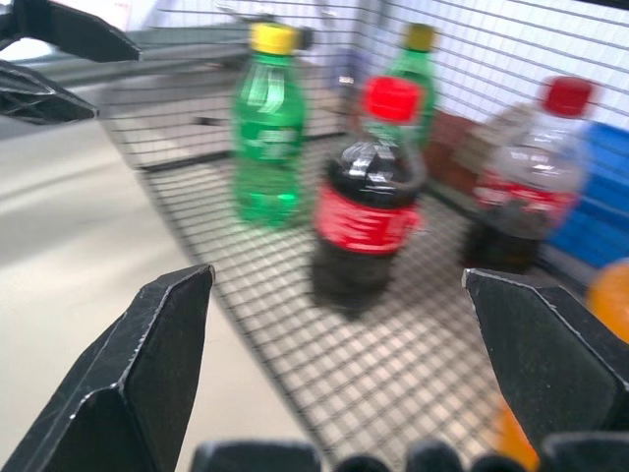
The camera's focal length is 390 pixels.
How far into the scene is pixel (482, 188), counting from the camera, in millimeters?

Roughly 308 mm from the viewpoint.

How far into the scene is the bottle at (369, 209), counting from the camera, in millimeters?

Roughly 231 mm from the viewpoint.

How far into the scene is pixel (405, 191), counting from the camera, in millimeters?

Roughly 226 mm from the viewpoint.

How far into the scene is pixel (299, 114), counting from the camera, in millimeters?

Roughly 301 mm from the viewpoint.

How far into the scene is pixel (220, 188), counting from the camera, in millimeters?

Roughly 402 mm from the viewpoint.

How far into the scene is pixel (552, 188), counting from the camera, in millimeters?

Roughly 266 mm from the viewpoint.

